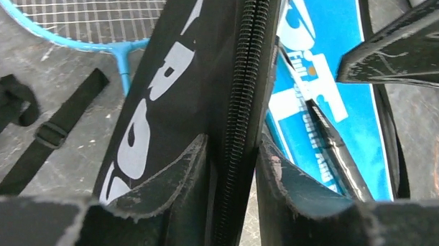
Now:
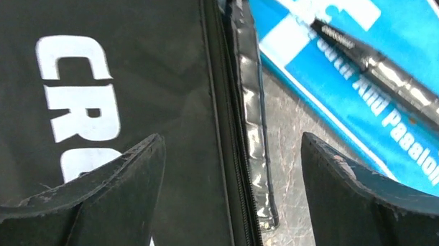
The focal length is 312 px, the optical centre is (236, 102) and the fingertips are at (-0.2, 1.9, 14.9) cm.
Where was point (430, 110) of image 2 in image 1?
[358, 193]
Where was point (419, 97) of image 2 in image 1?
[354, 181]
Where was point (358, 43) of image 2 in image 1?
[331, 127]
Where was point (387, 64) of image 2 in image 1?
[342, 150]
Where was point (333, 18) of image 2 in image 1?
[320, 104]
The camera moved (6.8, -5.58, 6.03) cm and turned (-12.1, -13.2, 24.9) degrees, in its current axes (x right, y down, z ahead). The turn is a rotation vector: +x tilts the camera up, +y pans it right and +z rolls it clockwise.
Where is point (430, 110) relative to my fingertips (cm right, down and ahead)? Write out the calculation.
Match in image 1: (358, 193)
Lens distortion: small
Corrected for the turn = (358, 193) rotated by (12.1, 13.2, -24.9) degrees = (462, 52)
Parallax in y = 52 - 110 = -58 px
Pixels from centre = 52 - 102 = -50 px
Depth = (focal length × move down - pixels from centre × move ahead) / parallax = (312 × (-5.58) - (-50) × 6.03) / (-58) = (-1740.96 - (-301.5)) / (-58) = -1439.46 / (-58) = 24.8 cm
Right of the camera ≈ 15.6 cm
Down from the camera ≈ 0.7 cm
Offset = (right, down, depth) - fingertips = (15.6, 0.7, 24.8) - (-0.2, 1.9, 14.9) = (15.8, -1.2, 9.9) cm
If I closed now, would that point be between the fingertips? no
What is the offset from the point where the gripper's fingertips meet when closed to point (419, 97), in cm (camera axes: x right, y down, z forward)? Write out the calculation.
Match in image 1: (354, 181)
Lens distortion: small
Corrected for the turn = (354, 181) rotated by (12.1, 13.2, -24.9) degrees = (453, 41)
Parallax in y = 41 - 97 = -56 px
Pixels from centre = 41 - 102 = -61 px
Depth = (focal length × move down - pixels from centre × move ahead) / parallax = (312 × (-5.58) - (-61) × 6.03) / (-56) = (-1740.96 - (-367.83)) / (-56) = -1373.13 / (-56) = 24.5 cm
Right of the camera ≈ 14.6 cm
Down from the camera ≈ -0.4 cm
Offset = (right, down, depth) - fingertips = (14.6, -0.4, 24.5) - (-0.2, 1.9, 14.9) = (14.8, -2.3, 9.6) cm
If I closed now, would that point be between the fingertips? no
